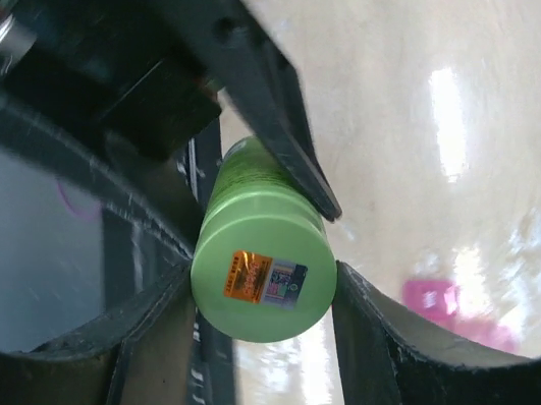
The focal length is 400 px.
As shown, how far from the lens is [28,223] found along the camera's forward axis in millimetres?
484

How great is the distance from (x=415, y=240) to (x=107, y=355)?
0.319 meters

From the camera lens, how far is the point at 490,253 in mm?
324

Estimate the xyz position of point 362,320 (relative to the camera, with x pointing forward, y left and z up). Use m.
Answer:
(0.103, -0.024, -0.031)

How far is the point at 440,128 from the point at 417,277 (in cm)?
13.1

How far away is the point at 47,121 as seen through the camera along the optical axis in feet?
0.453

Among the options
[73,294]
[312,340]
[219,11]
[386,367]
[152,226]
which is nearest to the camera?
[386,367]

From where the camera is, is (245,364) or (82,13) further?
(245,364)

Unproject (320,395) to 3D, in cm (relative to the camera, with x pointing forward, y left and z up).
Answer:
(35.1, -4.5, -17.4)

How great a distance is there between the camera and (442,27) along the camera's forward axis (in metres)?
0.364

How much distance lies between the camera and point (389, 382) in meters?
0.081

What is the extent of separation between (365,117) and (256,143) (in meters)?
0.206

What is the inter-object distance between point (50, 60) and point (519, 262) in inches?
13.43

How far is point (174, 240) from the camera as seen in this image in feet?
0.527

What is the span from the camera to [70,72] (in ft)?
0.498

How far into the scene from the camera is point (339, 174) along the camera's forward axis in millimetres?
375

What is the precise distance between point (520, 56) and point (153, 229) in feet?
1.114

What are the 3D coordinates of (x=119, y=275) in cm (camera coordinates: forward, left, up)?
(42.9, 16.4, -7.9)

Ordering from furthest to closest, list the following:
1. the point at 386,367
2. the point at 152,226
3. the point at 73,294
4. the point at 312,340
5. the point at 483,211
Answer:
1. the point at 73,294
2. the point at 312,340
3. the point at 483,211
4. the point at 152,226
5. the point at 386,367

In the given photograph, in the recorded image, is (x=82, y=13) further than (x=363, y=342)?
Yes

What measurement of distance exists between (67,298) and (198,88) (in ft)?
1.213

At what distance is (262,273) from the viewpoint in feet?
0.431

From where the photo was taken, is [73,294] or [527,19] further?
[73,294]
